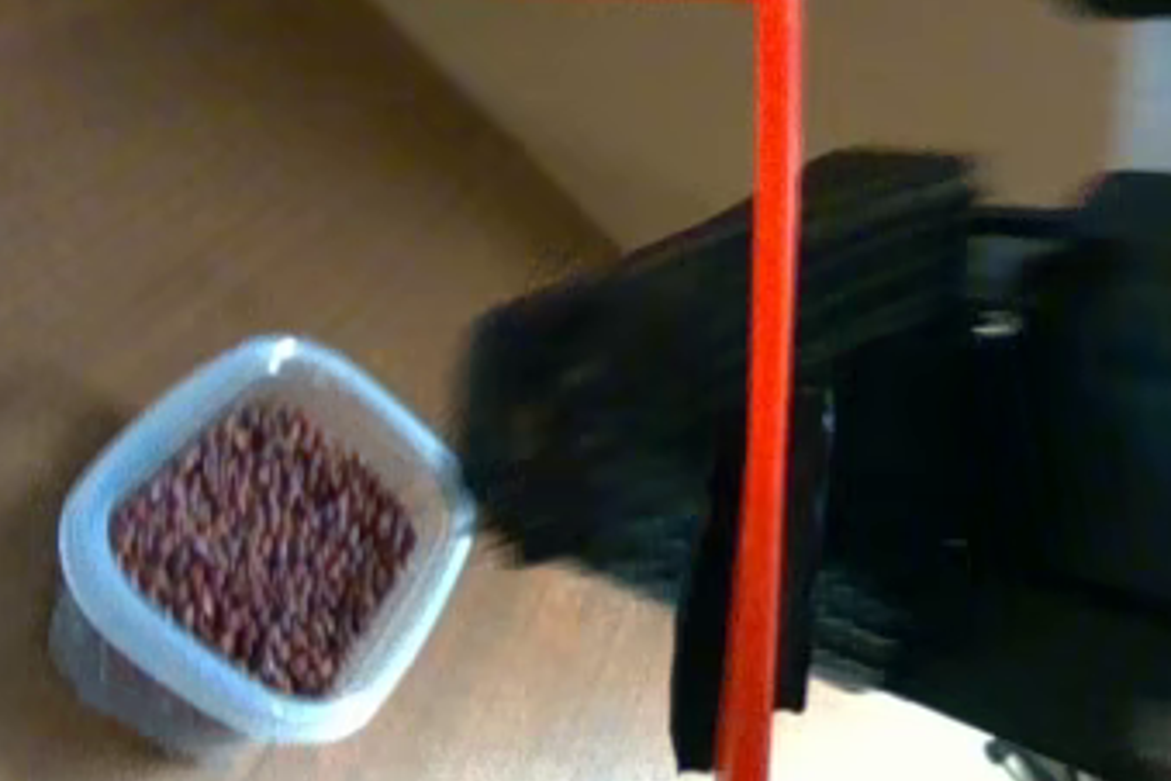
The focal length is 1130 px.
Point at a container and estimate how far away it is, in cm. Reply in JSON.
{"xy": [160, 682], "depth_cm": 33.5}
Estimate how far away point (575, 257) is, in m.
0.791
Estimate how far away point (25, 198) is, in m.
0.467
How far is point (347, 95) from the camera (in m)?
0.685
